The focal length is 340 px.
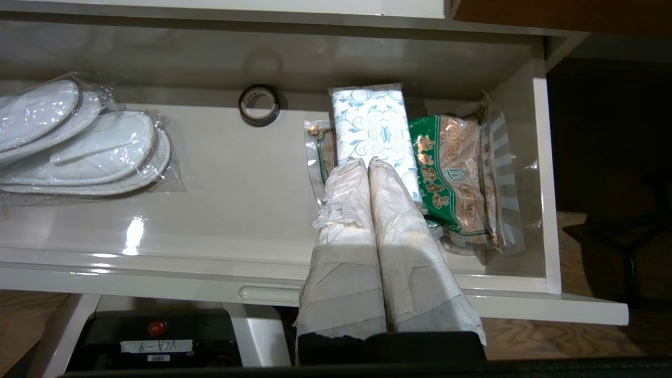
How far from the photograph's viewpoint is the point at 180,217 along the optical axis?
0.490m

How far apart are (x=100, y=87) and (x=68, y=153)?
0.103 meters

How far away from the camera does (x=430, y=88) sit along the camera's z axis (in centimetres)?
46.9

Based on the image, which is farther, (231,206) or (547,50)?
(231,206)

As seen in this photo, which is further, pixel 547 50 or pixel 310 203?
pixel 310 203

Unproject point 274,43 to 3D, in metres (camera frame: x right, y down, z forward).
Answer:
(-0.072, -0.169, 0.385)

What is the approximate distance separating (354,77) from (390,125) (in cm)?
9.2

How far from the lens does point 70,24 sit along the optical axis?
379 mm

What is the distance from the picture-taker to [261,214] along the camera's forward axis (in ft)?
1.627

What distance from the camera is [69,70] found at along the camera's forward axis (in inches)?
18.75

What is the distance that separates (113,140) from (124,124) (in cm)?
2.7

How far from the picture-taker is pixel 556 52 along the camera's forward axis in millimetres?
352

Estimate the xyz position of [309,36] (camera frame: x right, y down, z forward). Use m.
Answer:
(-0.030, -0.167, 0.365)

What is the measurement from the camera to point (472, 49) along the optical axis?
369mm

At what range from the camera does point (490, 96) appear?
45.1 cm

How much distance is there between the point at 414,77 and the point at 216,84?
11.27 inches

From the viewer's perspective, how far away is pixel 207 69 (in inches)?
18.02

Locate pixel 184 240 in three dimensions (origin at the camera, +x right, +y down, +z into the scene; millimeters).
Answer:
(-218, 72, 480)

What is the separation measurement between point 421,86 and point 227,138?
0.960 feet

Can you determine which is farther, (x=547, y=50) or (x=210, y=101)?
(x=210, y=101)

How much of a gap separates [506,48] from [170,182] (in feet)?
1.561
